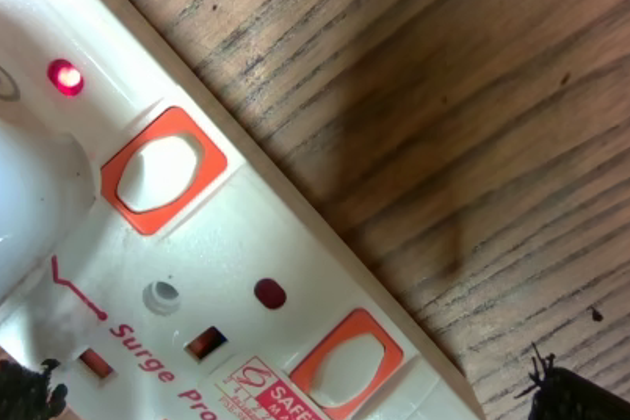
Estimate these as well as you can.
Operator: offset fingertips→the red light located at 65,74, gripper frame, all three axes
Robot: The red light located at 65,74 is 40mm left, 55mm up and 19mm forward.
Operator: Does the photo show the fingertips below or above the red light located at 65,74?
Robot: The fingertips appear below the red light located at 65,74 in the photo.
